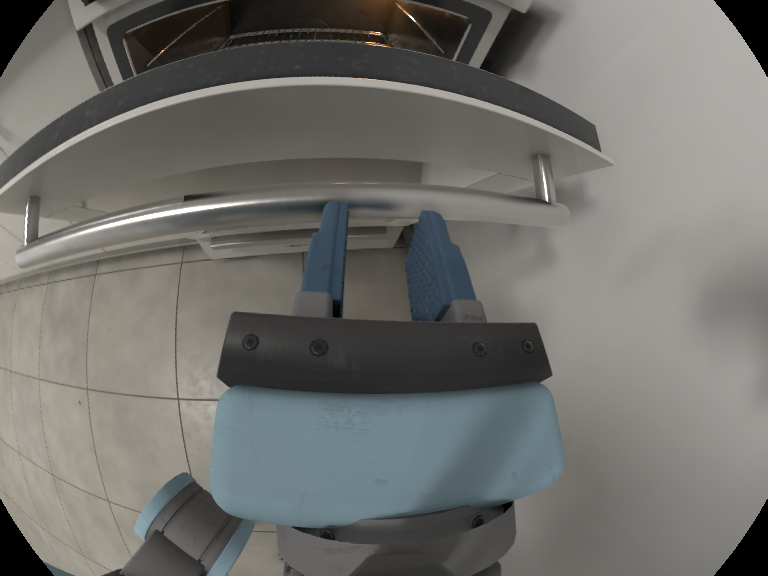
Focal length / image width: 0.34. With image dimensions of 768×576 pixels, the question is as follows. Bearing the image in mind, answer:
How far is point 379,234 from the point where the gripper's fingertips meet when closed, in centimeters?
57.7

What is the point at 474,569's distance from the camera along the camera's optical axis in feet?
0.093

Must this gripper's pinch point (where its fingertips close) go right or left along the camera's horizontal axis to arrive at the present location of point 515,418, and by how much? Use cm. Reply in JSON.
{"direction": "right", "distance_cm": 3.6}

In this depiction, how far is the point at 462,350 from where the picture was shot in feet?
0.223

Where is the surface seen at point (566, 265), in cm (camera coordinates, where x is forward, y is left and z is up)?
(31.0, -25.7, 3.2)

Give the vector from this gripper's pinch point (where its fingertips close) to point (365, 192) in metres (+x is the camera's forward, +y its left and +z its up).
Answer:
(0.006, 0.008, 0.025)

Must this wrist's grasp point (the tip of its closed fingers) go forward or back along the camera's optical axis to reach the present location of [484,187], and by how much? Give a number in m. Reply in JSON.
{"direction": "forward", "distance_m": 0.165}

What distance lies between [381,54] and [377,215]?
0.313ft

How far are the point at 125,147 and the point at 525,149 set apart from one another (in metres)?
0.283

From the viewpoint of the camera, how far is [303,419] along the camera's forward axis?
5.1 cm

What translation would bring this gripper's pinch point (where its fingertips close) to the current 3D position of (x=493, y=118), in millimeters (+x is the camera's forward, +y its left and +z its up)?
(-3, -68, 76)

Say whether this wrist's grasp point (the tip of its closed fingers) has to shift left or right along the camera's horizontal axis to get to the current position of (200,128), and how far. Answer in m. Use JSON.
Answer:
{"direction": "left", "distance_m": 0.104}

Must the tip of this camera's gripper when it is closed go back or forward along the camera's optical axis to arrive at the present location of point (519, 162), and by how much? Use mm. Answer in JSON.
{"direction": "forward", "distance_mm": 67}

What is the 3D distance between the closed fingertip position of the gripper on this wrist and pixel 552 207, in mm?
146

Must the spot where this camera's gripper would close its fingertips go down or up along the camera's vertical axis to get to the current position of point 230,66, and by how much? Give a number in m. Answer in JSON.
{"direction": "up", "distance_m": 0.088}

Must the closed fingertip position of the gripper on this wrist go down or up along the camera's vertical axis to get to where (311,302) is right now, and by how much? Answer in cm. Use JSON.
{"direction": "down", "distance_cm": 3.0}

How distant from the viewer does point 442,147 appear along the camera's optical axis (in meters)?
0.178

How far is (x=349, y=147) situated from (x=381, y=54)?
78 millimetres

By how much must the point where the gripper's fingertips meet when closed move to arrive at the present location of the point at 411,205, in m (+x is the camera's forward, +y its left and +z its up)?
(0.014, -0.018, 0.020)

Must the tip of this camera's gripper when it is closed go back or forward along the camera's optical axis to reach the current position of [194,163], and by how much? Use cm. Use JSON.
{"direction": "forward", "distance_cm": 2.2}
